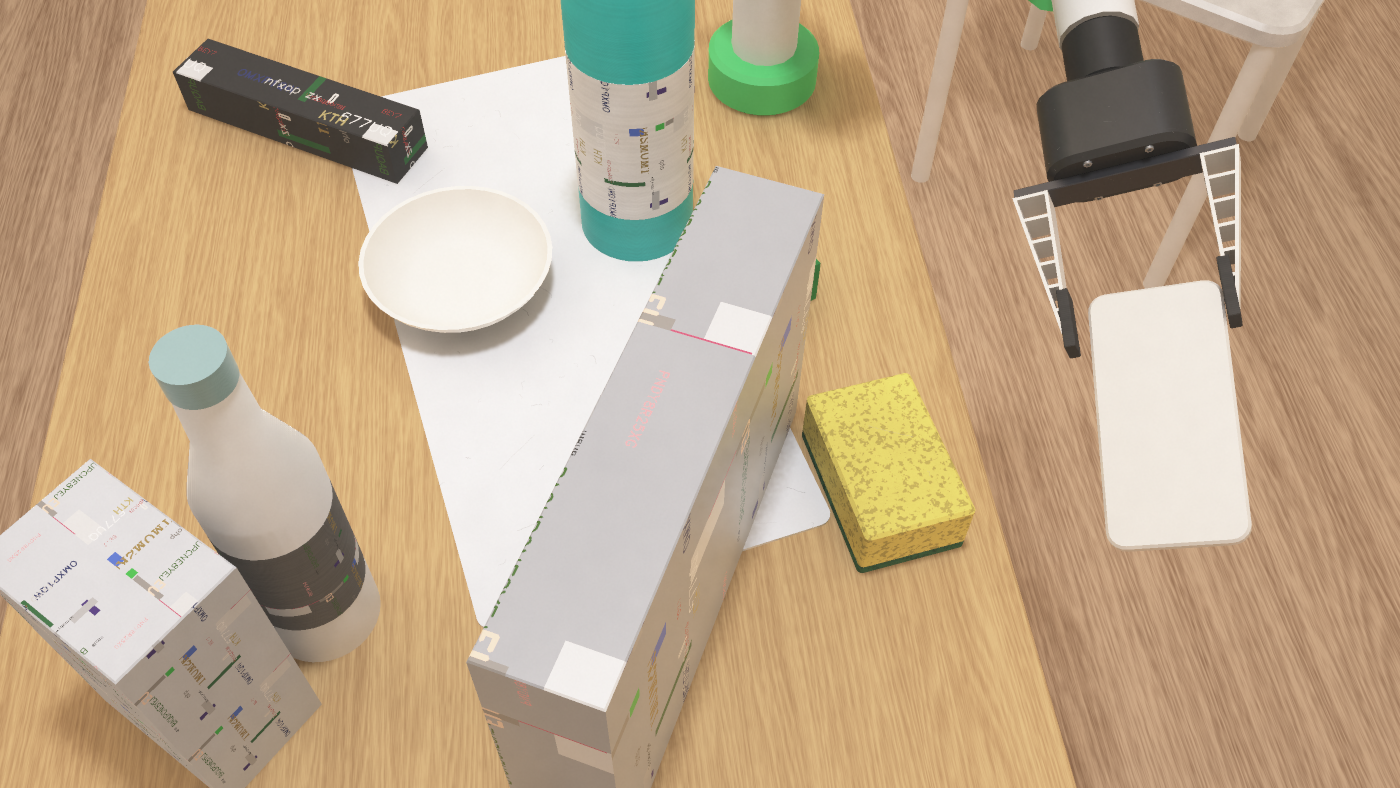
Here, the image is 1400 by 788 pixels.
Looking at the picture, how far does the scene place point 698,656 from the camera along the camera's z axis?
2.135ft

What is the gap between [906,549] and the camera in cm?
68.6

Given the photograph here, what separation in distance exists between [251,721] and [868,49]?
173.0 cm

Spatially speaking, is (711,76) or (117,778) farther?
(711,76)

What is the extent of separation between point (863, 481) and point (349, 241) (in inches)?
15.36

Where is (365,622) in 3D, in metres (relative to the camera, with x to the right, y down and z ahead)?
(-0.178, 0.121, 0.661)

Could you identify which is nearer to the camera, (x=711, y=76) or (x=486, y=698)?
(x=486, y=698)

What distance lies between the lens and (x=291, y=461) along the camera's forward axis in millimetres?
549

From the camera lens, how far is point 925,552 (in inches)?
27.48

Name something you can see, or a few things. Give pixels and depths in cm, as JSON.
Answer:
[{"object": "bottle", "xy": [266, 501], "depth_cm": 54.3}, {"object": "bowl", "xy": [455, 258], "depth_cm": 82.0}]

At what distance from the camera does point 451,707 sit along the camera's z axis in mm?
648

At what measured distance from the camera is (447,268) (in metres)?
0.815

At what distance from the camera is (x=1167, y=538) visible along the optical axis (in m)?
0.646

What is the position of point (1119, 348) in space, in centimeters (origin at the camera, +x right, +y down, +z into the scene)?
(23.3, -2.5, 69.0)

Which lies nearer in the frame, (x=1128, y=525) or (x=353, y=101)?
(x=1128, y=525)

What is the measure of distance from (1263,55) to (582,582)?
1270 mm

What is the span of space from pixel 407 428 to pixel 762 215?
27.9 centimetres

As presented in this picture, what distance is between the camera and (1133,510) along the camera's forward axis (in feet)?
2.160
